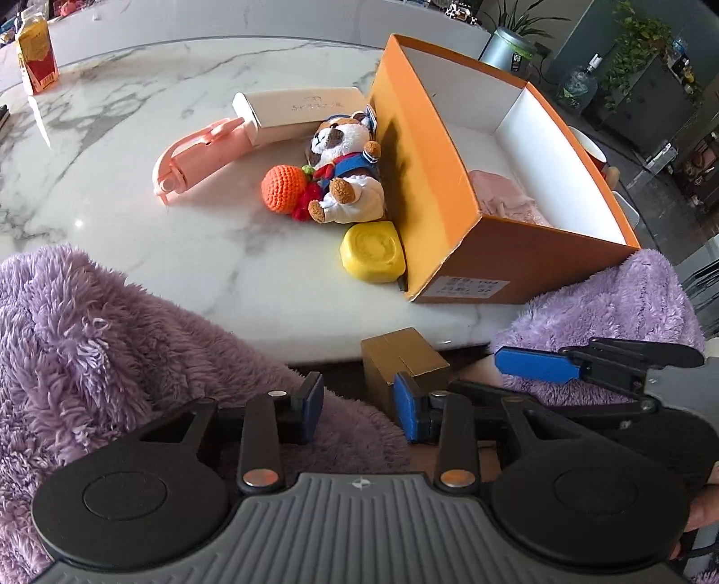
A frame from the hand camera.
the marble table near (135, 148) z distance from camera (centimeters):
27.7
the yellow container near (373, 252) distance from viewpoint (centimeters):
26.6
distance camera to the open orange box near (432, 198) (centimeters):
23.1
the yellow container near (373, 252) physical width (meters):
0.051
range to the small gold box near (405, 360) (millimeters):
214
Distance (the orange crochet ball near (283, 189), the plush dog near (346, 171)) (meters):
0.052
